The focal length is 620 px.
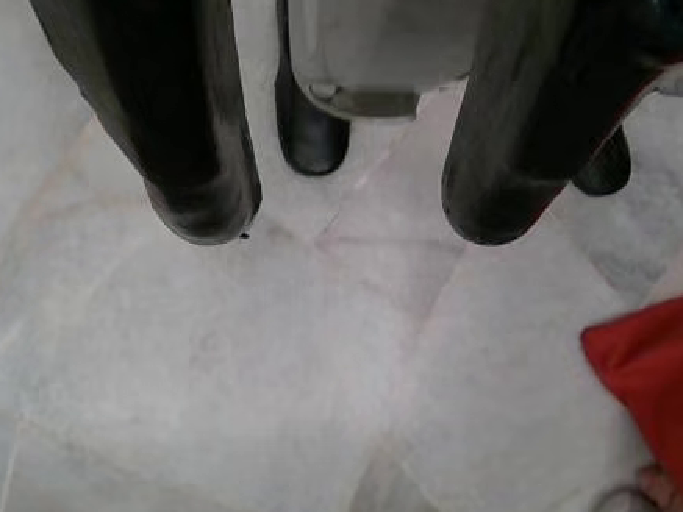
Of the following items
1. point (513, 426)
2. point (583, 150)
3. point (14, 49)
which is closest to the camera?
point (583, 150)

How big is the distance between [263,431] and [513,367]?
26.5cm

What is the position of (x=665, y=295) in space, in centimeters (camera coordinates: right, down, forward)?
(34.9, 4.3, 66.2)

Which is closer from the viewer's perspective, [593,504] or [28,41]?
[28,41]

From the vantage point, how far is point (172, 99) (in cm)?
6.3

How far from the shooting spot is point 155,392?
1.968 ft

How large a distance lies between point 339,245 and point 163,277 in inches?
6.88

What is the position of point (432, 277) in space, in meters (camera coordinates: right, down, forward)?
(0.092, 0.022, 0.631)

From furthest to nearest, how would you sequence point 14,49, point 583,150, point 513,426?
1. point 513,426
2. point 14,49
3. point 583,150

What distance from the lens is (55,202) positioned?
584 mm

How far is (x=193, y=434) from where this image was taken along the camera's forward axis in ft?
1.987

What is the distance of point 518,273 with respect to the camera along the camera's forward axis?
0.642m

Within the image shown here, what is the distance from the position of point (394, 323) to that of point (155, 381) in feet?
0.795

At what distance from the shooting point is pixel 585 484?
0.658 meters

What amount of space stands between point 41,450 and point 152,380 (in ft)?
0.403

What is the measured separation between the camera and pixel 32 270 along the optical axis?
583mm

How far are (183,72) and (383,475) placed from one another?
2.044 feet

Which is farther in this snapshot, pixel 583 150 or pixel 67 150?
pixel 67 150

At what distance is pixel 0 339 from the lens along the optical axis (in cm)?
58.1

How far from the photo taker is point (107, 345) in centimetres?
59.3

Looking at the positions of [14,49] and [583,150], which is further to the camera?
[14,49]

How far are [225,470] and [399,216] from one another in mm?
307

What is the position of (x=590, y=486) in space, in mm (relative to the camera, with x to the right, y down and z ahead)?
(267, 248, 658)
